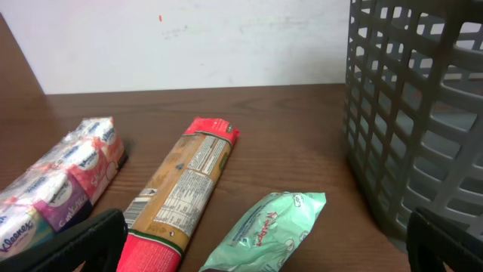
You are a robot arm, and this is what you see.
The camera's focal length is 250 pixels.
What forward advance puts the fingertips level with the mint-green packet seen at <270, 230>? about 9.3 cm
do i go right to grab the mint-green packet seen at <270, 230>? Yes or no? yes
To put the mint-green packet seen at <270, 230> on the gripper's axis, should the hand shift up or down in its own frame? down
